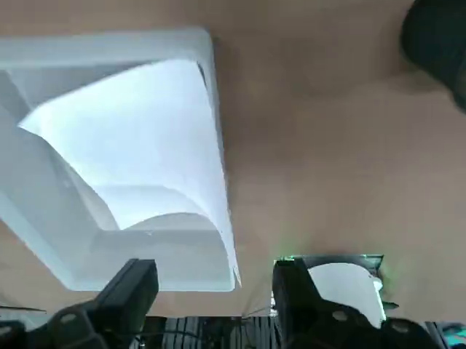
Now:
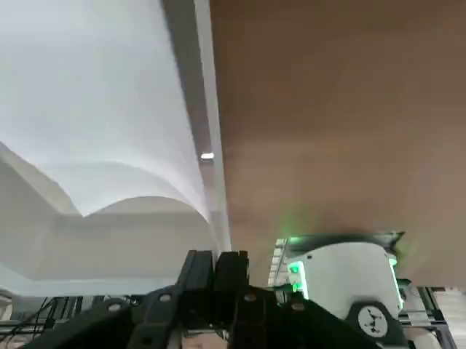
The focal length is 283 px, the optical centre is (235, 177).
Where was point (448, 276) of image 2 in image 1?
[443, 309]
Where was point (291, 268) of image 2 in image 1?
hidden
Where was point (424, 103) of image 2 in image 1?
[367, 142]
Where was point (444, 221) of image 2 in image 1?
[417, 244]
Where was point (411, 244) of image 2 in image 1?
[395, 269]
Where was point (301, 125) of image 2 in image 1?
[282, 158]
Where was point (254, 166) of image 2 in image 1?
[251, 190]
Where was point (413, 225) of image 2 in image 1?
[391, 248]
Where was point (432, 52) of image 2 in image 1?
[362, 109]
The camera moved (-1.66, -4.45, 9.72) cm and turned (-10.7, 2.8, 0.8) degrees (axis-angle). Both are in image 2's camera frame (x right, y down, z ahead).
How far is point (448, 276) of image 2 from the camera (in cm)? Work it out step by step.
Match in image 1: (443, 309)
Lens distortion: small
Corrected for the turn = (443, 309) rotated by (10.7, -2.8, -0.8) degrees = (412, 244)
Parallax in x = 412 - 448 = -36 px
Pixels from centre = 412 - 235 = 177 px
Depth = (focal length * move right - pixels from centre * move ahead) / parallax = (283 * (-1.66) - 177 * 9.72) / (-36) = (-469.78 - 1720.44) / (-36) = -2190.22 / (-36) = 60.8 cm
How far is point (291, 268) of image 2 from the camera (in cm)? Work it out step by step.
Match in image 1: hidden, so can't triangulate
Estimated depth ≈ 47.5 cm
